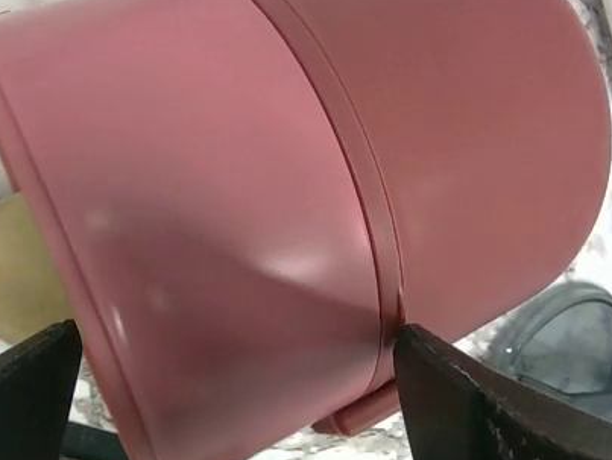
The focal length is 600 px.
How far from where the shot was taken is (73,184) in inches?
4.38

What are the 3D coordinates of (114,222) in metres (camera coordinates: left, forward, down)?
(0.037, 0.113, -0.001)

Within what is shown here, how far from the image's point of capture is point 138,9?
0.438 feet

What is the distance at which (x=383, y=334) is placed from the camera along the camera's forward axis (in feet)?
0.479

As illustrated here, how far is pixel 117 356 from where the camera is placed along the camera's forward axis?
0.113m

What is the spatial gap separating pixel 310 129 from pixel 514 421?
0.073 m

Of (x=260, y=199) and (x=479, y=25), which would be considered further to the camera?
(x=479, y=25)

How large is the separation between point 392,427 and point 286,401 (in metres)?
0.270

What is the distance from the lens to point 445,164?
144mm

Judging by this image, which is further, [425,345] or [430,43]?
[430,43]

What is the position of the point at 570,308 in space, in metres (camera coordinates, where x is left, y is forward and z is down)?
(-0.186, 0.432, 0.056)

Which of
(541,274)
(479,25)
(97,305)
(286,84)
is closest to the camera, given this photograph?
(97,305)

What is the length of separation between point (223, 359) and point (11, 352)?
0.044m

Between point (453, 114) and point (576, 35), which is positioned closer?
point (453, 114)

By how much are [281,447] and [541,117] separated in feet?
0.836

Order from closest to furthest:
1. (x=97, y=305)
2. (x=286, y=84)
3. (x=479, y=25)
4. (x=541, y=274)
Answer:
(x=97, y=305), (x=286, y=84), (x=479, y=25), (x=541, y=274)

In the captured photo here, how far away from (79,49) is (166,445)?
0.283ft

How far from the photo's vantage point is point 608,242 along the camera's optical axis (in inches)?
17.13

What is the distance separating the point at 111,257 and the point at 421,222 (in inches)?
2.80

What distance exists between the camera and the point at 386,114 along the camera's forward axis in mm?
138

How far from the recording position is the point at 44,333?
0.429 ft

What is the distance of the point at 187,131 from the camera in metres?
0.121

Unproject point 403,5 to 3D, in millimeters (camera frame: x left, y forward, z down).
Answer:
(-23, 150, -55)
